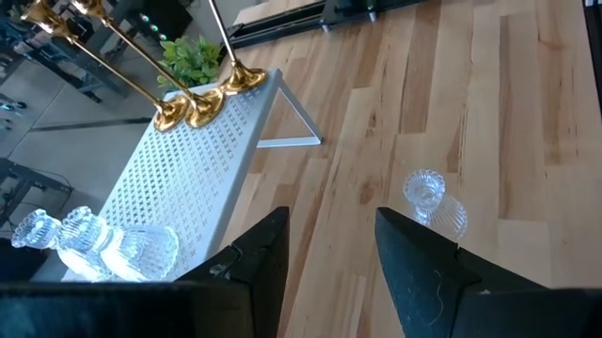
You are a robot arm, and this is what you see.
axial distance tip to the tall brass candle holder at (40, 15): 258 mm
fingertip move to the gold candle stick holder at (205, 102): 146 mm to the left, then 2 mm up, then 329 mm forward
lateral correction for the tall brass candle holder at (40, 15): left
